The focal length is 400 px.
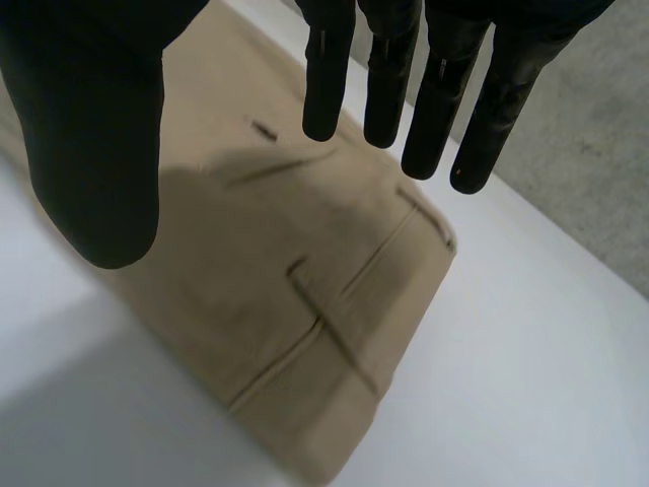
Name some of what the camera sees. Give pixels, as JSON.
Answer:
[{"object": "garment", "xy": [304, 304]}]

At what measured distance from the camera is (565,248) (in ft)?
1.820

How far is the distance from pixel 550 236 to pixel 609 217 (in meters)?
0.113

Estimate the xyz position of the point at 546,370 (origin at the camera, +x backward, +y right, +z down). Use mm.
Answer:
(-372, 211, 123)

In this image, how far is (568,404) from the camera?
0.358m

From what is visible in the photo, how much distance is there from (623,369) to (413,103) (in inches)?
18.31

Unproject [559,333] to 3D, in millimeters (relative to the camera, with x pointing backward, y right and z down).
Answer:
(-420, 253, 99)

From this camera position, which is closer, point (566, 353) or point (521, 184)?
point (566, 353)

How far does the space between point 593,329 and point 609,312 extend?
0.066 meters

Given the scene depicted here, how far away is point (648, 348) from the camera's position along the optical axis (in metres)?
0.498

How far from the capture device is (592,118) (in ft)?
1.811

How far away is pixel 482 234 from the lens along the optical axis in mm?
467

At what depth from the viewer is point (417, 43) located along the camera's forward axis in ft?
2.050

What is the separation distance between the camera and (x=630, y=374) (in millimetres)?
442

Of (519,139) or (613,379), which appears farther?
(519,139)

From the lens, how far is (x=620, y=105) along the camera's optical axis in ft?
1.751

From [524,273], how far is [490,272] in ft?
0.219
